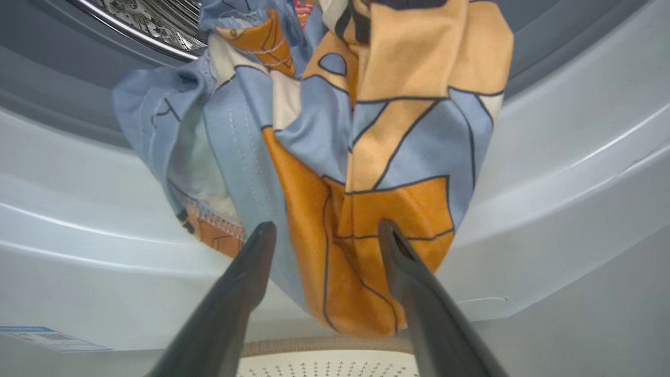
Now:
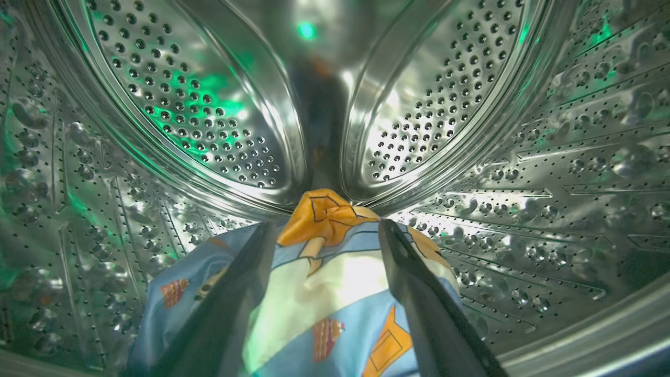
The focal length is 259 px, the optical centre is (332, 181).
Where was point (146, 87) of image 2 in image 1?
out of view
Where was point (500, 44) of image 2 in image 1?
out of view
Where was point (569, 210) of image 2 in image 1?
out of view
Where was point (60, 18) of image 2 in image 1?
out of view
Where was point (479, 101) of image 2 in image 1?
out of view
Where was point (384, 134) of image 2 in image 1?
out of view
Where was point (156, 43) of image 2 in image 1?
out of view
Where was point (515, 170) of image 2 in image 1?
out of view
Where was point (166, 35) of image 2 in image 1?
out of view
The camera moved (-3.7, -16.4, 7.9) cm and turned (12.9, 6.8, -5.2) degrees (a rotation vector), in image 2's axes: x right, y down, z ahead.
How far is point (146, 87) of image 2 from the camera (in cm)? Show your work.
In image 1: out of view, so can't triangulate
Estimated depth ≈ 29.7 cm
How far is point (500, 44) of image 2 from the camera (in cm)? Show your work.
In image 1: out of view, so can't triangulate
Estimated depth ≈ 29.6 cm
